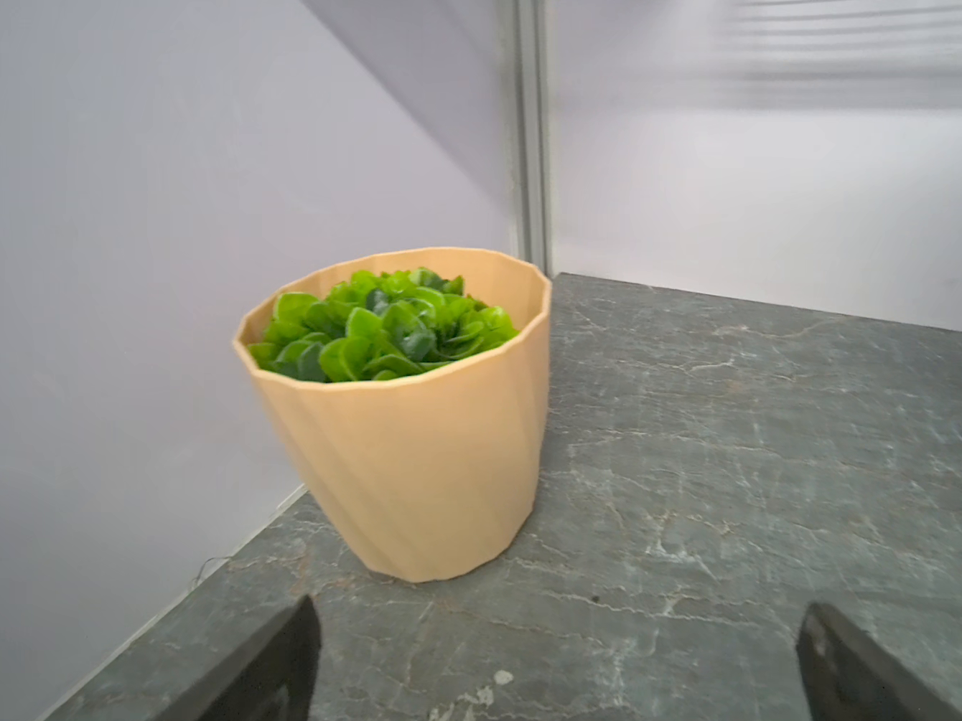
From the wrist camera view, how far is the tan plant pot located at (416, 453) from the fingertips? Answer in cm. Use a full sentence.
Right now, the tan plant pot is 10.3 centimeters from the gripper tips.

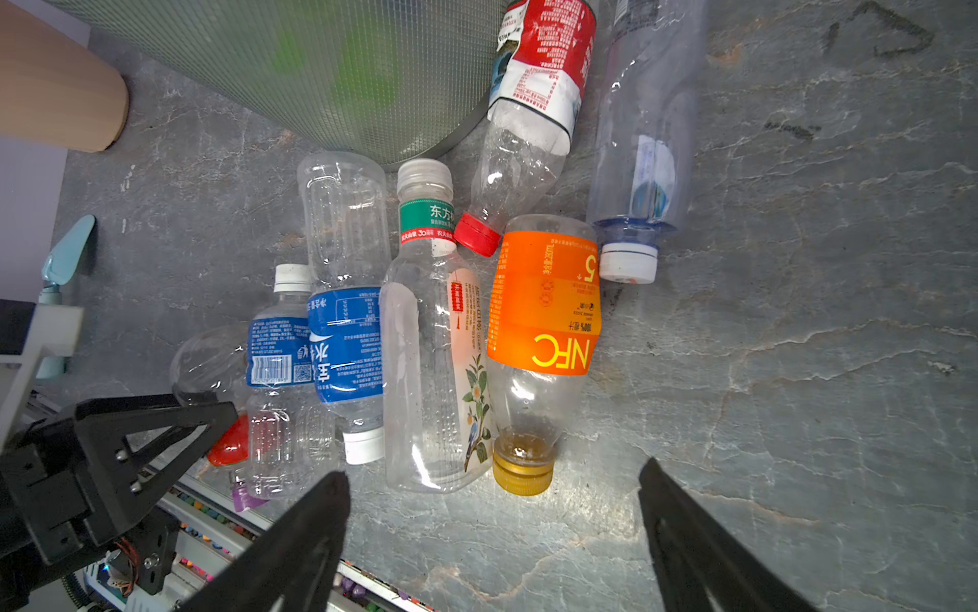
From the wrist camera view, how far is the yellow cap from the fingertips? Answer in cm. Use a full sentence.
Right now, the yellow cap is 13.0 centimeters from the gripper tips.

